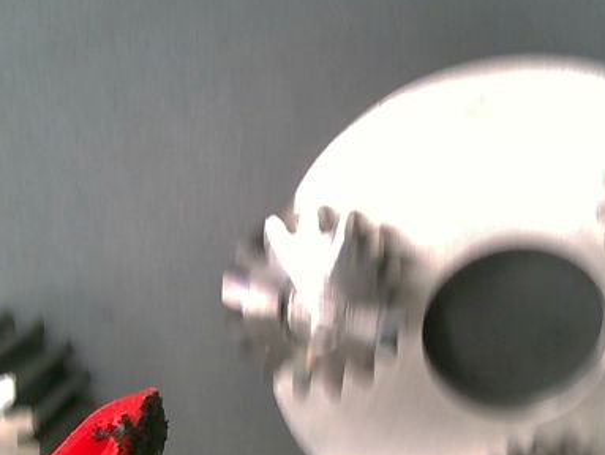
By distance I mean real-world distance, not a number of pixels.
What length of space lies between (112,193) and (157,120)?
0.080ft

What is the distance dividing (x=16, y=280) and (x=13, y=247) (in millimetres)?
10

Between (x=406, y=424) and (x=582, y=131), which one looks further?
(x=406, y=424)

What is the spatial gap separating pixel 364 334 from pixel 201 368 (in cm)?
5.8

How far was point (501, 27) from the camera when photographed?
0.507 ft

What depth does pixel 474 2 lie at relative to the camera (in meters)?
0.155

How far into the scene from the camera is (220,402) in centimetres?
18.7

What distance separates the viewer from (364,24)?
160 mm

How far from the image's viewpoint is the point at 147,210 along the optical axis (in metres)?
0.177

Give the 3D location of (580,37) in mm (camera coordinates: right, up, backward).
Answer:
(69, 47, -152)

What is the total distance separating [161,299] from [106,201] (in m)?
0.032

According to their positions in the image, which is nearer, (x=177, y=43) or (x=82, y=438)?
(x=82, y=438)

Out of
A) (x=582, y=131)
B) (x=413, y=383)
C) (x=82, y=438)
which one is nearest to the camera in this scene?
(x=82, y=438)

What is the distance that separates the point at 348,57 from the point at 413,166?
0.032 m

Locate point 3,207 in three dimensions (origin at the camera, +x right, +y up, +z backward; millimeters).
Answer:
(-84, 5, -182)

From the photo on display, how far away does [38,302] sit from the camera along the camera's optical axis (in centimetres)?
18.7

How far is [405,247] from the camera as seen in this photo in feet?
0.542

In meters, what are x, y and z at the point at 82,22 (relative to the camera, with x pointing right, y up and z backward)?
(-0.056, 0.053, -0.168)

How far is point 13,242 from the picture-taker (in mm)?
184

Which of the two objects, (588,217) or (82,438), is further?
(588,217)

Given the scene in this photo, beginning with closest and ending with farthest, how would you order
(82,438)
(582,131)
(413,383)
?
(82,438)
(582,131)
(413,383)

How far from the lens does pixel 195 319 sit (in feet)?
0.597

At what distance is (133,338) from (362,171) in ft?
0.279
